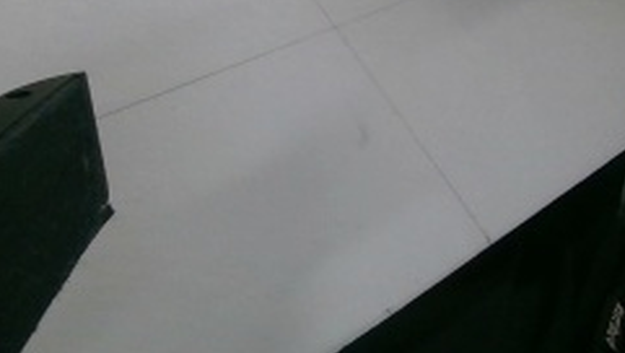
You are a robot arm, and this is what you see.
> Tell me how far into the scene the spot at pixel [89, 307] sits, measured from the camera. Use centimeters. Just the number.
16.8
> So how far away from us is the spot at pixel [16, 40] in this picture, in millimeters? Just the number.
198
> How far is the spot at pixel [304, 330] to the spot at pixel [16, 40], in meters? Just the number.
0.141
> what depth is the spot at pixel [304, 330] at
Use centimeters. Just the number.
18.0
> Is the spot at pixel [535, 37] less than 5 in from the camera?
No
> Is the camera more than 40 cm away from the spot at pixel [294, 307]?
No
